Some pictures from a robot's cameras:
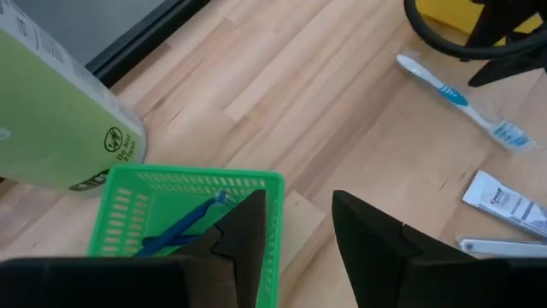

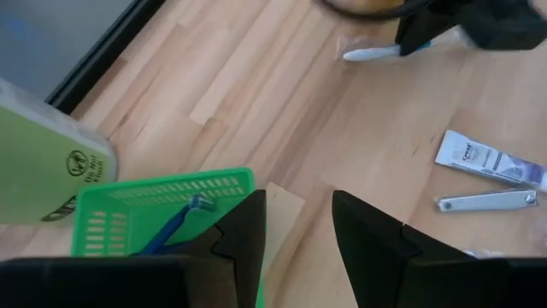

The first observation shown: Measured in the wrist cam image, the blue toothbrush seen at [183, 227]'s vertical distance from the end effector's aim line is 90 mm down.
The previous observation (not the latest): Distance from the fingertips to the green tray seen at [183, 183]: 172 mm.
